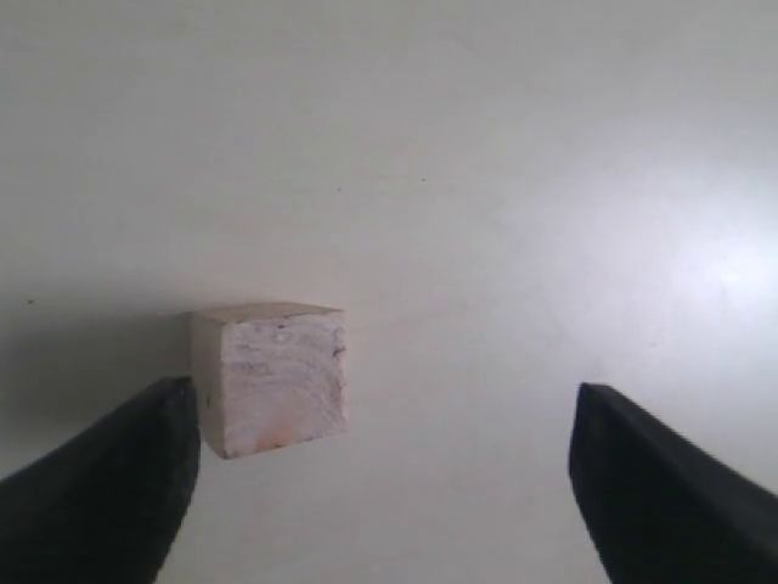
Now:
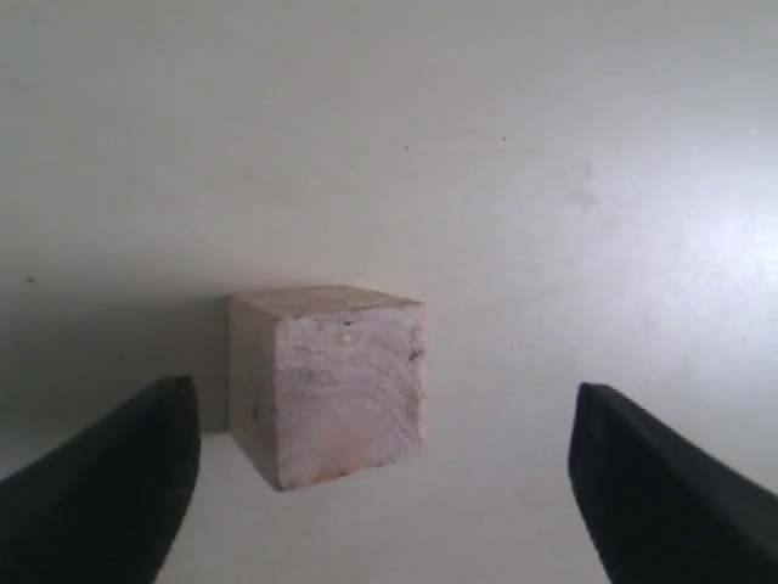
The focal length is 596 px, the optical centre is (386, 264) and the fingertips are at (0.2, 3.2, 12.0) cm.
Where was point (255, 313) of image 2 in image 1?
[208, 321]
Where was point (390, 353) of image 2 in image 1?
[317, 350]
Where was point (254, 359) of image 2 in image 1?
[207, 358]
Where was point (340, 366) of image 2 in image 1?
[275, 360]
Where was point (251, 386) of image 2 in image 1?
[205, 380]
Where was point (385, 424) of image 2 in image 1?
[313, 406]
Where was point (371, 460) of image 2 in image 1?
[302, 435]
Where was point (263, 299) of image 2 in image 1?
[215, 312]
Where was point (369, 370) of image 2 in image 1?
[298, 363]
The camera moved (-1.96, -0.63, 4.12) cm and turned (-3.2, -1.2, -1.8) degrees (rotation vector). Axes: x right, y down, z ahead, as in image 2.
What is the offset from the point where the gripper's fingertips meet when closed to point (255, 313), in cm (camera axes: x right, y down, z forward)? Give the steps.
In image 1: (208, 321)
Lens distortion: small
With the camera's turn undone = (208, 321) rotated by (3.2, 1.2, 1.8) degrees = (221, 282)
Disparity in x = 221 - 255 = -34 px
Pixels from centre = 221 - 386 = -165 px
Depth = (focal length * move right - pixels from centre * move ahead) / disparity = (596 * (-1.96) - (-165) * 4.12) / (-34) = (-1168.16 - (-679.8)) / (-34) = -488.36 / (-34) = 14.4 cm
Right of the camera = (x - centre x) * depth / focal length = (255 - 386) * 14.4 / 596 = -3.2 cm
Down from the camera = (y - centre y) * depth / focal length = (313 - 264) * 14.4 / 596 = 1.2 cm
Offset = (right, down, depth) - fingertips = (-3.2, 1.2, 14.4) - (0.2, 3.2, 12.0) = (-3.4, -2.0, 2.4) cm
If I closed now, would that point be between the fingertips? no
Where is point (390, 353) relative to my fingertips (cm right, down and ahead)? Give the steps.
In image 1: (317, 350)
Lens distortion: small
With the camera's turn undone = (317, 350) rotated by (3.2, 1.2, 1.8) degrees = (328, 314)
Disparity in x = 328 - 390 = -62 px
Pixels from centre = 328 - 386 = -58 px
Depth = (focal length * move right - pixels from centre * move ahead) / disparity = (596 * (-1.96) - (-58) * 4.12) / (-62) = (-1168.16 - (-238.96)) / (-62) = -929.2 / (-62) = 15.0 cm
Right of the camera = (x - centre x) * depth / focal length = (390 - 386) * 15.0 / 596 = 0.1 cm
Down from the camera = (y - centre y) * depth / focal length = (353 - 264) * 15.0 / 596 = 2.2 cm
Offset = (right, down, depth) - fingertips = (0.1, 2.2, 15.0) - (0.2, 3.2, 12.0) = (-0.1, -1.0, 3.0) cm
If I closed now, would that point be between the fingertips? no
